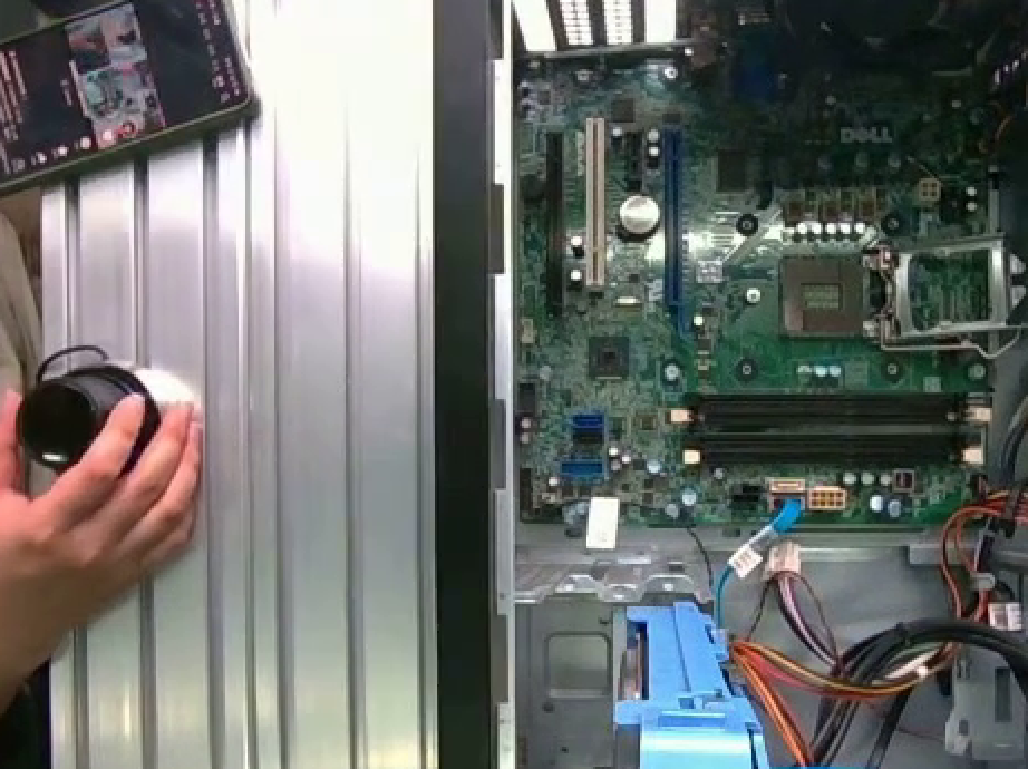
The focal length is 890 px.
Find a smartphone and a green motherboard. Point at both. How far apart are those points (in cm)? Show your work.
Smartphone: pixel (99, 76), depth ≈ 47.5 cm
Green motherboard: pixel (757, 281), depth ≈ 45.5 cm
Gap across the image ≈ 37.4 cm
Depth gap = 47.5 - 45.5 = 2.0 cm
Total distance = sqrt(gap across the image^2 + depth gap^2) = sqrt(37.4^2 + 2.0^2) = 37.5 cm
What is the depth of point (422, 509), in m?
0.49
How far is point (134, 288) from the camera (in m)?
0.49
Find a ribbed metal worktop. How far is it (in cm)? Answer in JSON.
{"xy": [299, 616], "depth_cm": 48.8}
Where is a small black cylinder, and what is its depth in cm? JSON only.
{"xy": [70, 411], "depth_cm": 44.1}
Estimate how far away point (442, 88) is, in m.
0.30
